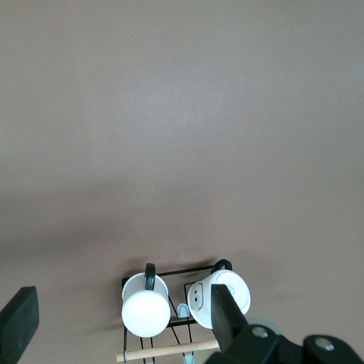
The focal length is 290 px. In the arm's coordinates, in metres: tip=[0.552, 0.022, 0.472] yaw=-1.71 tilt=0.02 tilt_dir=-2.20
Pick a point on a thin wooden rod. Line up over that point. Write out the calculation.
Thin wooden rod: pixel (164, 352)
Going straight down, the gripper lands at: (132, 183)
Gap right in the picture ≈ 0.053 m
Gap up in the picture ≈ -0.280 m
Picture right, in the arm's axes = (cos(yaw), sin(yaw)) = (cos(-1.71), sin(-1.71)) = (-0.139, -0.990)
Picture up, in the arm's axes = (-sin(yaw), cos(yaw)) = (0.990, -0.139)
Move = gap right × picture right + gap up × picture up = 0.053 × (-0.139, -0.990) + (-0.280) × (0.990, -0.139) = (-0.285, -0.014) m
New position = tip + move = (0.552, 0.022) + (-0.285, -0.014) = (0.267, 0.008) m
Distance to move = √((-0.285)² + (-0.014)²) = 0.285 m
Lined up before the move (within 0.02 m)? 0.285 ≥ 0.02, so no
